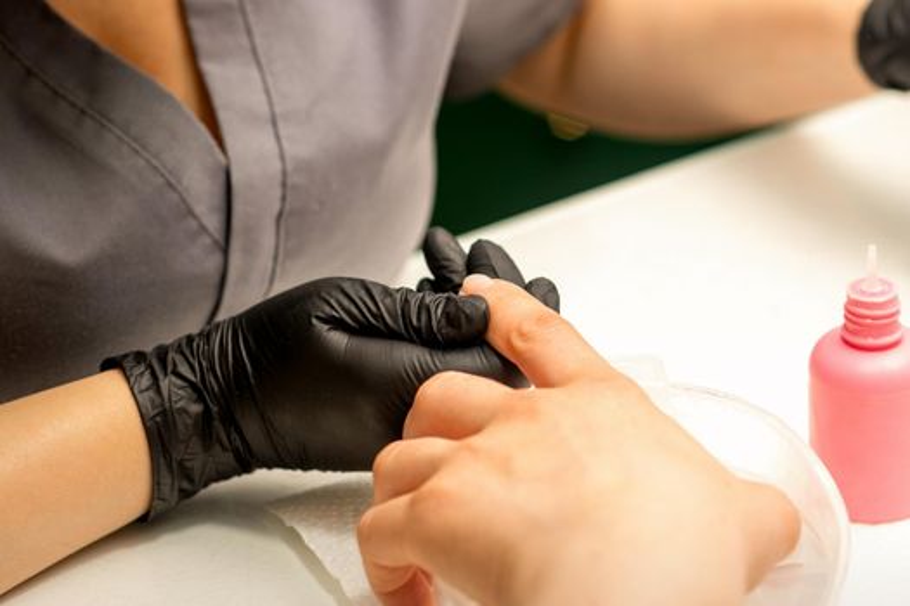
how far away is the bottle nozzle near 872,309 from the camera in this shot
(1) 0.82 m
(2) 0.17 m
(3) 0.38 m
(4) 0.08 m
1
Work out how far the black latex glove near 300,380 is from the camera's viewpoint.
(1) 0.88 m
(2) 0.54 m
1
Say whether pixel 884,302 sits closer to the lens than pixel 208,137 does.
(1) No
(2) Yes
2
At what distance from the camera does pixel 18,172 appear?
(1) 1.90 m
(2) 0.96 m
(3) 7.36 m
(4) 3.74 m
2
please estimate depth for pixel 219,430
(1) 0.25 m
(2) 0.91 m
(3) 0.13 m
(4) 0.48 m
2
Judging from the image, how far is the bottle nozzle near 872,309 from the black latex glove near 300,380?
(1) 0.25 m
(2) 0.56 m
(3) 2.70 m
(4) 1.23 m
1
